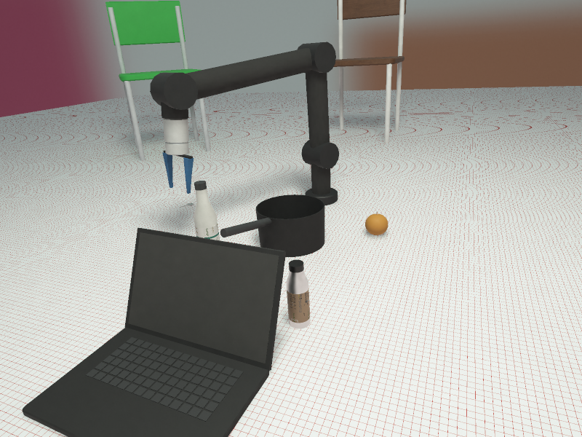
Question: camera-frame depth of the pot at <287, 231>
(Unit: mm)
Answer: The camera is 1092 millimetres from the pot at <287, 231>.

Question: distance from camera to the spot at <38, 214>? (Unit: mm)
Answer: Somewhere near 1568 millimetres.

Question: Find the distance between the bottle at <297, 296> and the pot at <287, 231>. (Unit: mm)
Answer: Estimated: 314 millimetres.

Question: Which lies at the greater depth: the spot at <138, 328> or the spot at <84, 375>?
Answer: It would be the spot at <138, 328>.

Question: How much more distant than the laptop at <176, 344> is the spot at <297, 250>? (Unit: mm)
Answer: It's 327 millimetres deeper.

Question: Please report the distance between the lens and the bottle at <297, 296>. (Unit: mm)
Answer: 802 millimetres or so.

